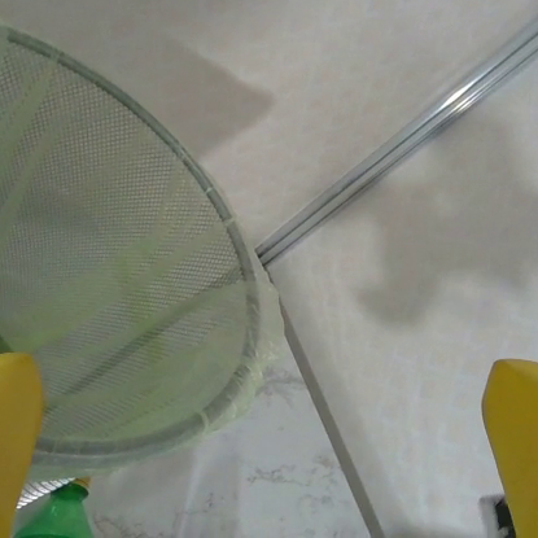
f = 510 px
[request] How far to the side of the end effector does the green bottle at <61, 519> lie, in mm? Just the number. Use signs: + is left.
[reply] +155
[request] wrist cam says up or down from the tool axis for the green bottle at <61, 519>?
[reply] down
